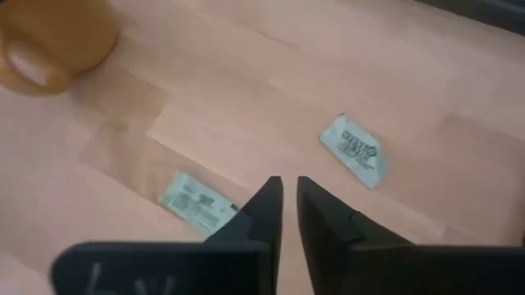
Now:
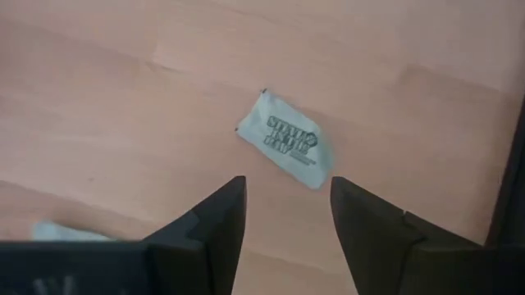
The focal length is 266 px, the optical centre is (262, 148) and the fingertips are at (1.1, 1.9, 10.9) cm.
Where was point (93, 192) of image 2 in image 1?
[214, 159]
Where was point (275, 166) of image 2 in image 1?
[343, 166]
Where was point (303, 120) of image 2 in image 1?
[368, 137]
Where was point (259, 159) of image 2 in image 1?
[332, 159]
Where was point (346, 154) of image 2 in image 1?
[397, 166]
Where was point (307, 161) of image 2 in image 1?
[367, 166]
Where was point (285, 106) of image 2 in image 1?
[356, 126]
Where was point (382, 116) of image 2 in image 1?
[427, 144]
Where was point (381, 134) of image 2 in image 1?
[426, 156]
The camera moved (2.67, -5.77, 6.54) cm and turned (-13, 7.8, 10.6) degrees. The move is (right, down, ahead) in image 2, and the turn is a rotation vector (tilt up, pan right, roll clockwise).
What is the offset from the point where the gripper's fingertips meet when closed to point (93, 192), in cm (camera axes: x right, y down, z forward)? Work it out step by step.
Match in image 1: (214, 159)
Lens distortion: small
With the camera's turn undone = (214, 159) rotated by (13, -7.8, -10.6) degrees = (172, 110)
Shift in y = 110 - 192 = -82 px
Pixels from centre = 110 - 148 = -38 px
Depth = (focal length * move down - pixels from centre * move ahead) / shift = (266 * (-5.77) - (-38) * 6.54) / (-82) = (-1534.82 - (-248.52)) / (-82) = -1286.3 / (-82) = 15.7 cm
Right of the camera = (x - centre x) * depth / focal length = (93 - 262) * 15.7 / 266 = -10.0 cm
Down from the camera = (y - centre y) * depth / focal length = (192 - 148) * 15.7 / 266 = 2.6 cm
From the fingertips = (right, down, depth) - fingertips = (-10.0, 2.6, 15.7) - (1.1, 1.9, 10.9) = (-11.1, 0.7, 4.8) cm
Between the fingers? no
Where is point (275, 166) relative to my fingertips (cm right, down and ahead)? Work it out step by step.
Match in image 1: (343, 166)
Lens distortion: small
With the camera's turn undone = (343, 166) rotated by (13, -7.8, -10.6) degrees = (302, 94)
Shift in y = 94 - 166 = -72 px
Pixels from centre = 94 - 148 = -54 px
Depth = (focal length * move down - pixels from centre * move ahead) / shift = (266 * (-5.77) - (-54) * 6.54) / (-72) = (-1534.82 - (-353.16)) / (-72) = -1181.66 / (-72) = 16.4 cm
Right of the camera = (x - centre x) * depth / focal length = (275 - 262) * 16.4 / 266 = 0.8 cm
Down from the camera = (y - centre y) * depth / focal length = (166 - 148) * 16.4 / 266 = 1.1 cm
From the fingertips = (right, down, depth) - fingertips = (0.8, 1.1, 16.4) - (1.1, 1.9, 10.9) = (-0.3, -0.8, 5.5) cm
Between the fingers? no
